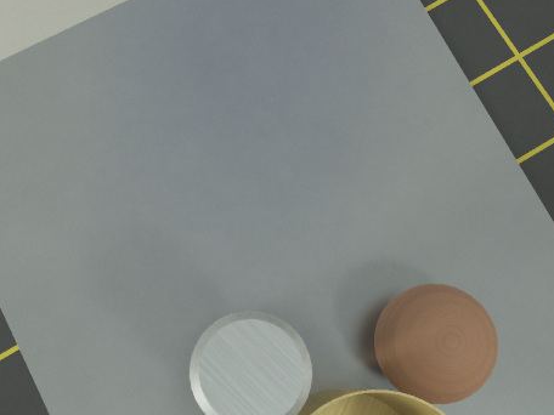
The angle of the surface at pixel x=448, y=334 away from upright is 82 deg.
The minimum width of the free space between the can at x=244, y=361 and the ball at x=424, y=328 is 4.8 centimetres.
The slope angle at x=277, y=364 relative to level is 0 deg.
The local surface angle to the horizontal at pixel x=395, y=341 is 54 deg.
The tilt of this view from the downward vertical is 12 deg.
